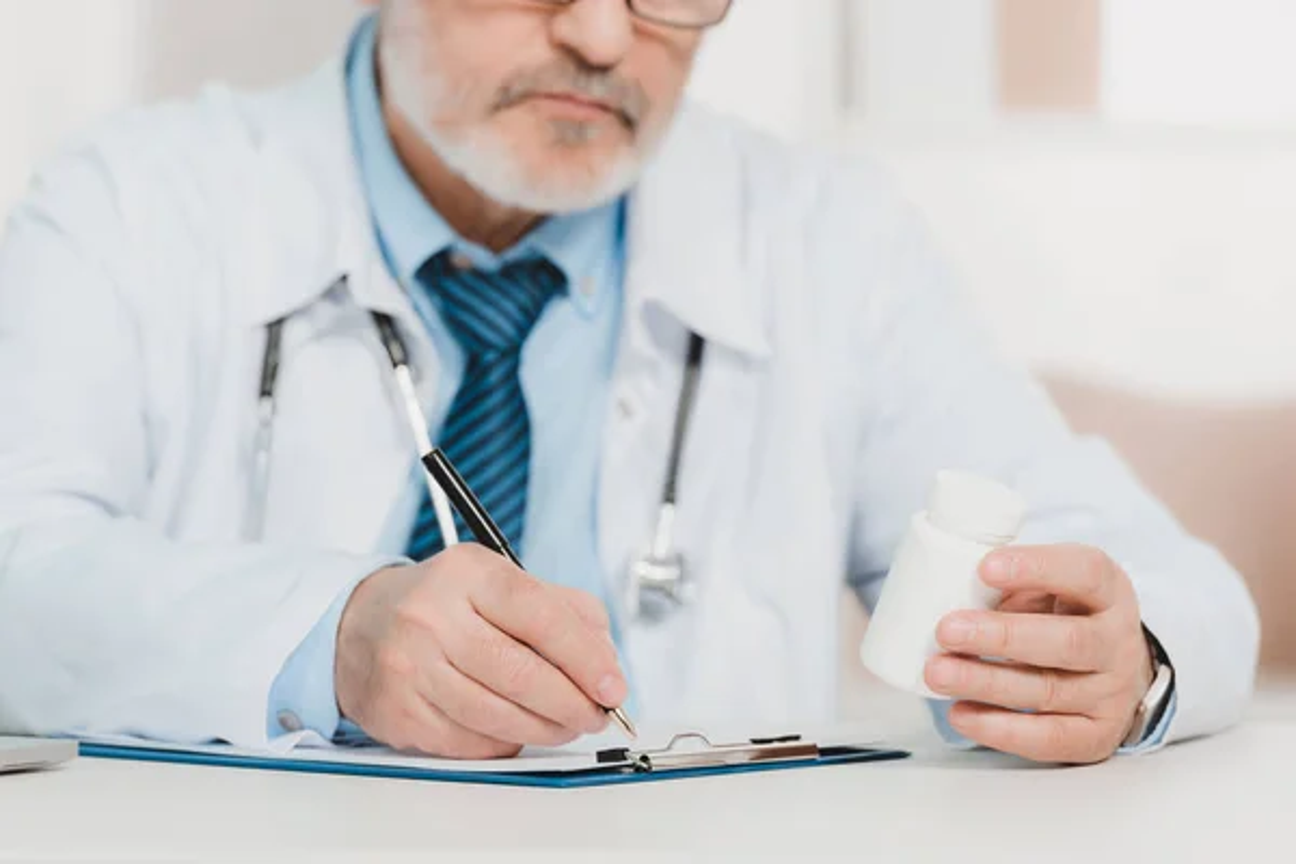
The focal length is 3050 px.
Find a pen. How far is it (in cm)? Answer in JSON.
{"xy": [489, 534], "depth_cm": 118.7}
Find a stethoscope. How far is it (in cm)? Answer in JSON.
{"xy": [646, 571], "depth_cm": 144.9}
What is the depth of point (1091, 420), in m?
1.87
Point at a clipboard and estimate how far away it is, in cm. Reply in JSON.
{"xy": [541, 778], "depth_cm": 107.5}
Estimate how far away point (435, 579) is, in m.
1.15
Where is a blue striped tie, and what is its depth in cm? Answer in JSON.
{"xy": [489, 387], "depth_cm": 144.4}
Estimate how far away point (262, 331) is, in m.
1.44
